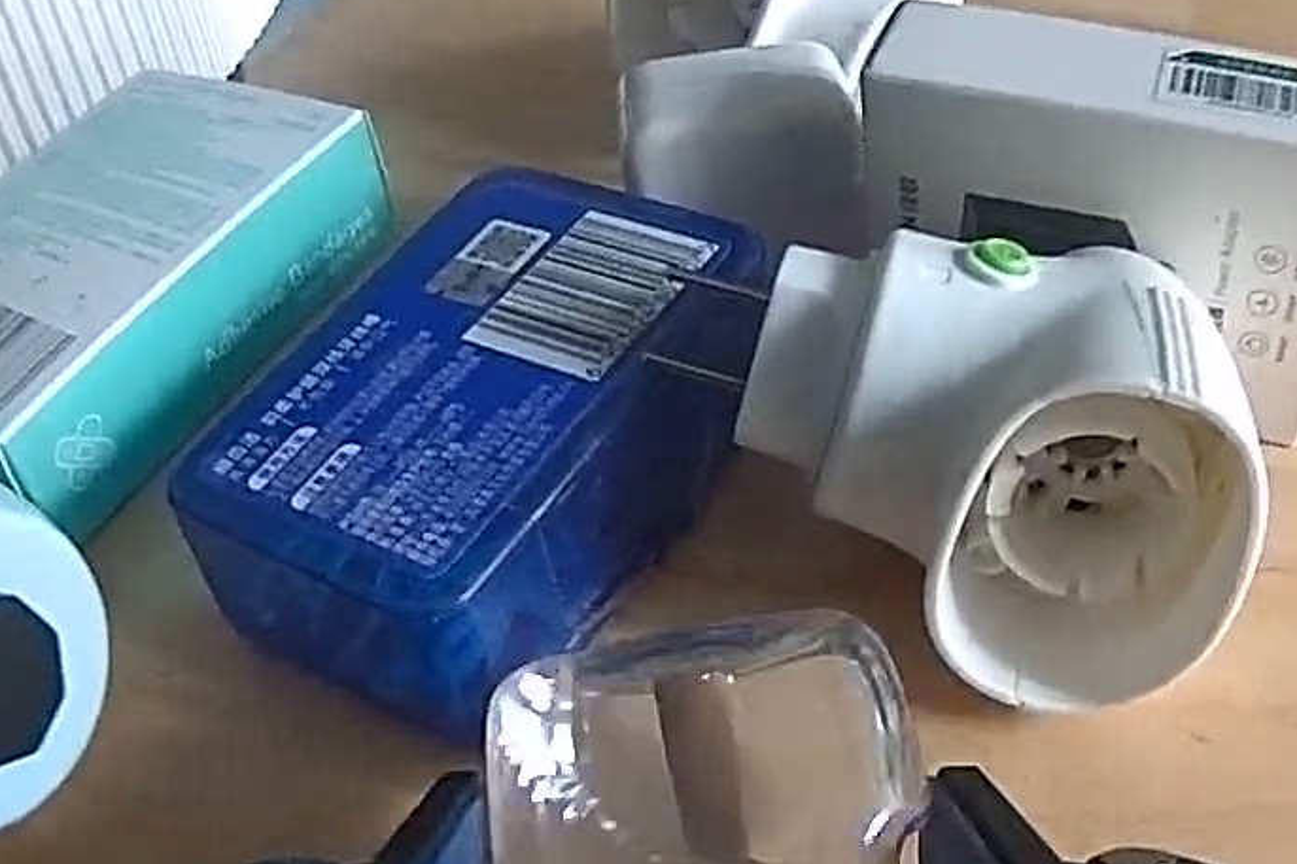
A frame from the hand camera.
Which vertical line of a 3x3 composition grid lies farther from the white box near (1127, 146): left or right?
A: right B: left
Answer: B
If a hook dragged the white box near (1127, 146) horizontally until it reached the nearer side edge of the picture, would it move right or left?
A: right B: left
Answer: A
